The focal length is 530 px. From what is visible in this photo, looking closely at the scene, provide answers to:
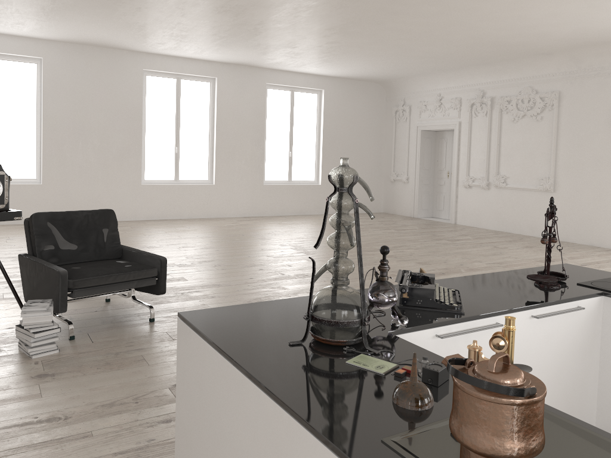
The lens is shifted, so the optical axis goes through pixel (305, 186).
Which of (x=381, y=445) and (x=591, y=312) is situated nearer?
(x=381, y=445)

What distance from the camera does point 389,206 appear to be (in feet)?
51.1

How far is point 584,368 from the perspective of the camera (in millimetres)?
2703

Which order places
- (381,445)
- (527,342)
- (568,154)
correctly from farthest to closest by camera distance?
(568,154), (527,342), (381,445)

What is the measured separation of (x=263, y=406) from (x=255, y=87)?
1241 cm

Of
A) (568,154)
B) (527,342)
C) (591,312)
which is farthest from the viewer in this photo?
(568,154)

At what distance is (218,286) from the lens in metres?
6.20

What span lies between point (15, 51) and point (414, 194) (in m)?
10.2

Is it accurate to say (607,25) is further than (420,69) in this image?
No

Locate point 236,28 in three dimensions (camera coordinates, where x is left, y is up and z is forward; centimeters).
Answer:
(124, 283, 945)

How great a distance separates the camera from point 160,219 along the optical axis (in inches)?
488

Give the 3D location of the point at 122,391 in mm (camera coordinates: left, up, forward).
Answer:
(1175, -1316, 3388)

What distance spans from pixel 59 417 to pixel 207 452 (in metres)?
1.62

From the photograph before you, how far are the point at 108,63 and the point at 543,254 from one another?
31.6ft

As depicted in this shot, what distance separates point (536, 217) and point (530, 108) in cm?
237

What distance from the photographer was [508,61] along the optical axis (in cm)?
1155

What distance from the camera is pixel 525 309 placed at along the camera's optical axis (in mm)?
2423

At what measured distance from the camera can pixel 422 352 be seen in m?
1.79

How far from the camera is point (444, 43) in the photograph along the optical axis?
10.1 meters

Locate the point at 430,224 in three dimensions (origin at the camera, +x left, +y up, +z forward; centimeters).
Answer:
(-311, -94, 1310)

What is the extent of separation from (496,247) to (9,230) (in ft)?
30.0

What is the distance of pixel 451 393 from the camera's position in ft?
4.86

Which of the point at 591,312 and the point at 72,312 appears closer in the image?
the point at 591,312
